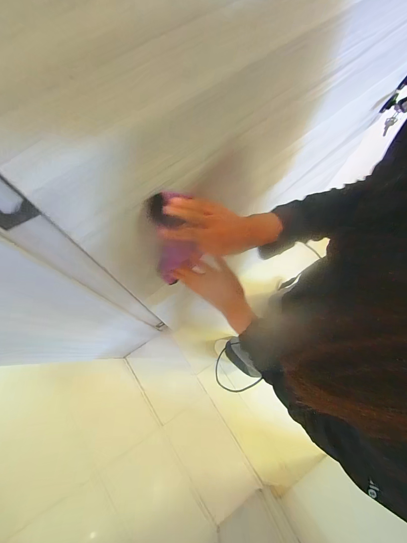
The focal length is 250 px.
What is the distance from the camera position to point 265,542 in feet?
2.878

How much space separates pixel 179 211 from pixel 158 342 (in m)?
1.091

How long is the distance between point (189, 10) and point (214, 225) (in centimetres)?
21.8

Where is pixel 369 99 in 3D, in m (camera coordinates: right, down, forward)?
(0.383, -0.393, 0.572)

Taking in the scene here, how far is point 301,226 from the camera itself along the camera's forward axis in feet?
1.481

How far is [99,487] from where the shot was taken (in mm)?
1105

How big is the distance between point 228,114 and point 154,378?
1232 millimetres

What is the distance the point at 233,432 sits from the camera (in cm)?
117.5

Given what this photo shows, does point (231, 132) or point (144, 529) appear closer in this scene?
point (231, 132)

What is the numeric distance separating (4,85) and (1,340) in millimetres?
427

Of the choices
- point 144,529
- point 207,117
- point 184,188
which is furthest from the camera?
point 144,529

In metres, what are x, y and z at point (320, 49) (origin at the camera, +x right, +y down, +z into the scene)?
(0.139, -0.263, 0.297)

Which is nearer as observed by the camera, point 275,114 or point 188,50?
point 188,50

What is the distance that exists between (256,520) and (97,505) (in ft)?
2.273

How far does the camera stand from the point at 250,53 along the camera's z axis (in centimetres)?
22.4

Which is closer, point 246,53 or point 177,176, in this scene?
point 246,53

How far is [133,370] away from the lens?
1234 millimetres

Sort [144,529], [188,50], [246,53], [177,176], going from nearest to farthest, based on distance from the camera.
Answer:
[188,50]
[246,53]
[177,176]
[144,529]

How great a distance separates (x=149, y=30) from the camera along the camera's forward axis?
0.155 m

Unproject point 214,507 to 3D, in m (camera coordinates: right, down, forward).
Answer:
(0.051, 1.056, 1.081)

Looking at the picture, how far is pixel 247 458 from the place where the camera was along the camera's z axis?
1135mm

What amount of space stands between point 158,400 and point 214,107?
4.160 feet

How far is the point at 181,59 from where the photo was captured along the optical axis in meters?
0.185
